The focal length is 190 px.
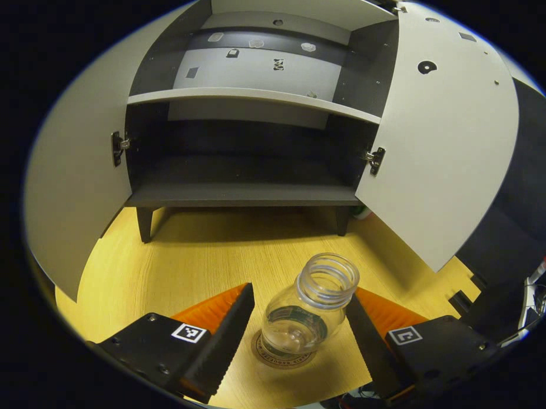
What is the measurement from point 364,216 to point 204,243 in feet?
1.335

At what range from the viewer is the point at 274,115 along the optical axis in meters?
0.472

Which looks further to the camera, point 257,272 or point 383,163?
point 257,272

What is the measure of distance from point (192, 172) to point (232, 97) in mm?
198

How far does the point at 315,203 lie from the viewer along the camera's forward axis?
0.318 meters

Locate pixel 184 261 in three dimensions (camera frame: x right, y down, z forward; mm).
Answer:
(-168, 116, 307)

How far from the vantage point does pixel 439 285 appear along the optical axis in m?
0.266

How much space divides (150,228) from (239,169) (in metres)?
0.232

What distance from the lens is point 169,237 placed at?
1.158 ft

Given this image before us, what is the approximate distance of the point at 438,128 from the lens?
0.518 ft

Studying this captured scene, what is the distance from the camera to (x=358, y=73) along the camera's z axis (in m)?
0.334

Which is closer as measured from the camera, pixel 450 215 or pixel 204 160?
pixel 450 215

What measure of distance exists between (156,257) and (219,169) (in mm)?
243

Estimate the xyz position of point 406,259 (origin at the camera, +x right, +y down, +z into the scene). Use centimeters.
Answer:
(31.6, 15.2, 34.9)

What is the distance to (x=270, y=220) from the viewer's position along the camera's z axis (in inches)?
17.36

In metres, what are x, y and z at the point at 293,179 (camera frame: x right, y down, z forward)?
(0.041, -0.057, 0.378)

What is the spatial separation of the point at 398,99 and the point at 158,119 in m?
0.513

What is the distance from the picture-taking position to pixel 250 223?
1.396 ft

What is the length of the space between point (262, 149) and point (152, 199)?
0.347 metres

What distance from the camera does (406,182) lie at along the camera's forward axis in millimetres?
223

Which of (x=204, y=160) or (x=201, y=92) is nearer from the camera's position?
(x=201, y=92)

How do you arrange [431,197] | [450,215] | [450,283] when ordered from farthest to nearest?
[450,283] → [431,197] → [450,215]

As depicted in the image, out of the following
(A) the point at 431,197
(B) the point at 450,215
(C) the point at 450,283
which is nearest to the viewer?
(B) the point at 450,215
